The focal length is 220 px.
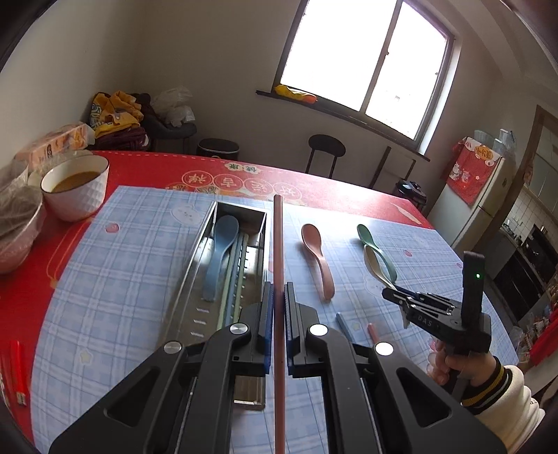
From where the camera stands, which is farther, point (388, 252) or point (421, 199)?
point (421, 199)

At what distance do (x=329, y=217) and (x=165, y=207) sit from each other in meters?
0.345

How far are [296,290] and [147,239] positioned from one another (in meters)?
0.231

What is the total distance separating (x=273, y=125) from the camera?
1.184 metres

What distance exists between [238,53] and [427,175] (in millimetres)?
1838

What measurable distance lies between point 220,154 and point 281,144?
0.437 metres

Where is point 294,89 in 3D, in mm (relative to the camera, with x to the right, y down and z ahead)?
(111, -925, 1166)

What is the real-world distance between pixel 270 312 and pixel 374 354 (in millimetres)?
50

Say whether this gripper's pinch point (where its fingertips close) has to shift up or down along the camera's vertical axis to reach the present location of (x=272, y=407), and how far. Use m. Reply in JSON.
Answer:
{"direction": "down", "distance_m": 0.135}

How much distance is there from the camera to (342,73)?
113.7cm

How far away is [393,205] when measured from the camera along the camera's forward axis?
26.79 inches

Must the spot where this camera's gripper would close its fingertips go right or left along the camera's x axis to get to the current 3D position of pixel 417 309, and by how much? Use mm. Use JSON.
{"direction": "right", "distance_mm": 164}

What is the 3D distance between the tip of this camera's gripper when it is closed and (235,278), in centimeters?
15.0

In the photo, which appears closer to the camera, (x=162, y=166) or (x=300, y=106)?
(x=162, y=166)

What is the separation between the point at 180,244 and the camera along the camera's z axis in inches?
11.51

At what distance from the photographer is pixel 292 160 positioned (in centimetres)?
135.3

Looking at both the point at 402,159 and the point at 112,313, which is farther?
the point at 402,159

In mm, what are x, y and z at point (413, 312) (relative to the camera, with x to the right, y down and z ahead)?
(159, 94, 202)

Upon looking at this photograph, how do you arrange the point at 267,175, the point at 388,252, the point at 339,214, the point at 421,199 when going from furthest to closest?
the point at 421,199 → the point at 267,175 → the point at 339,214 → the point at 388,252

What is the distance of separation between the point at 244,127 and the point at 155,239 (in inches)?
42.56

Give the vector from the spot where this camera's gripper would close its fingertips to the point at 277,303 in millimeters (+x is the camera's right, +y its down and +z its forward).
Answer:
(0, 5, -14)

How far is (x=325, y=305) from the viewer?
0.917 ft

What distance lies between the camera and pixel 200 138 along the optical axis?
1.137 metres

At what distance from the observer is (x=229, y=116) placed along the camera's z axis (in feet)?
3.608

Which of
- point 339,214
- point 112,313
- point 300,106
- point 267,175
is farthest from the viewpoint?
point 300,106

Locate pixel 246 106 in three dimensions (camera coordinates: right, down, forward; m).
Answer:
(-0.177, -0.726, 1.084)

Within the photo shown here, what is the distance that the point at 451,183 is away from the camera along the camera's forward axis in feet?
4.753
